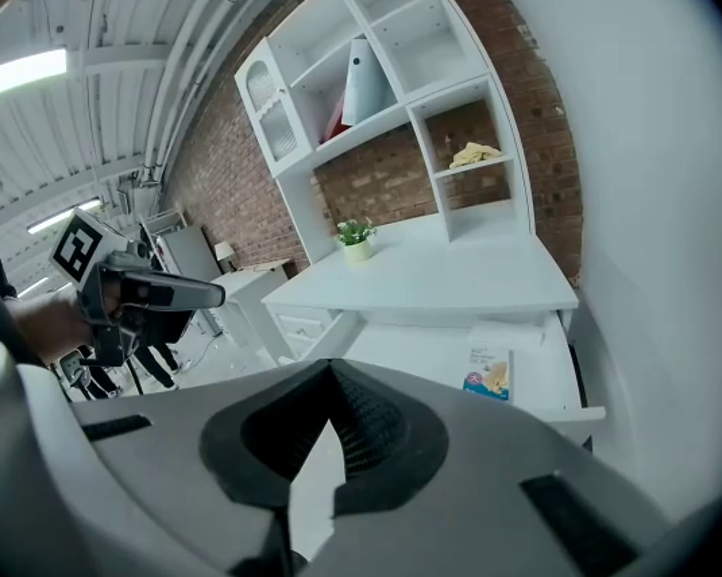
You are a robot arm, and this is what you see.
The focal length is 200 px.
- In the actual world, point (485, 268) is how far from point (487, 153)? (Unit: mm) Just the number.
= 366
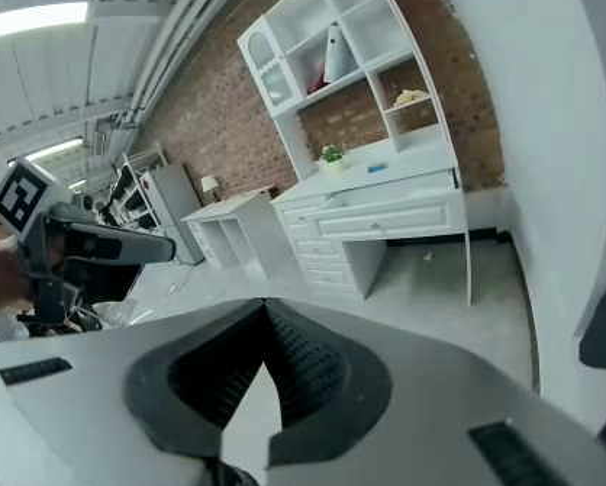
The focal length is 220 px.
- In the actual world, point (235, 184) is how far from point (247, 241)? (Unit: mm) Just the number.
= 966
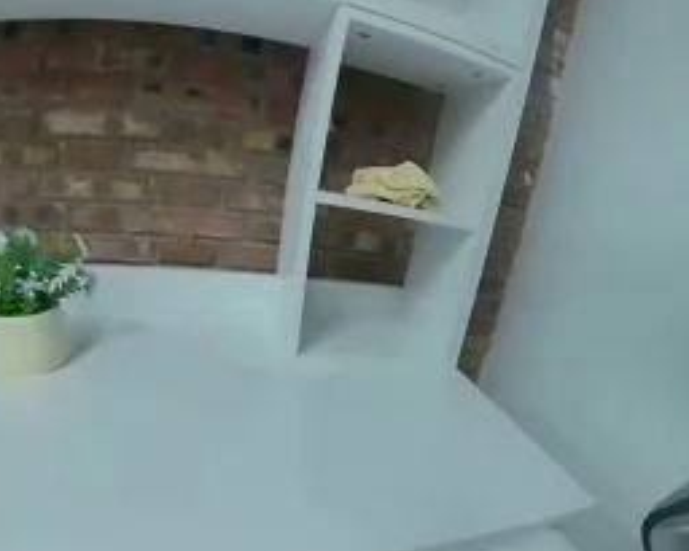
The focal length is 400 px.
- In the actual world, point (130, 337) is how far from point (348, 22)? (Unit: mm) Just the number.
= 564
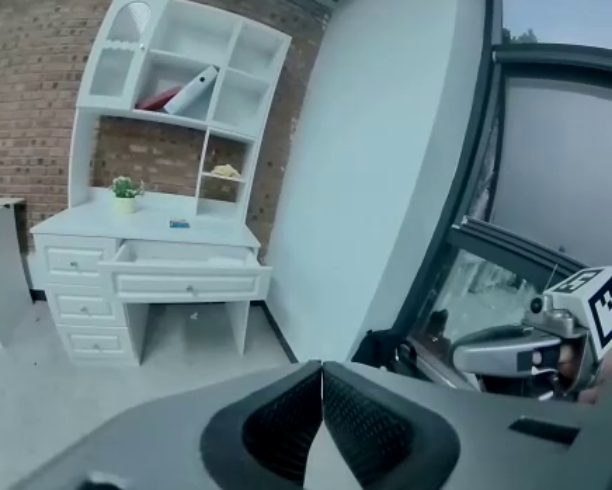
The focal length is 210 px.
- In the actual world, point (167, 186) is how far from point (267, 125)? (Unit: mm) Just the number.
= 802
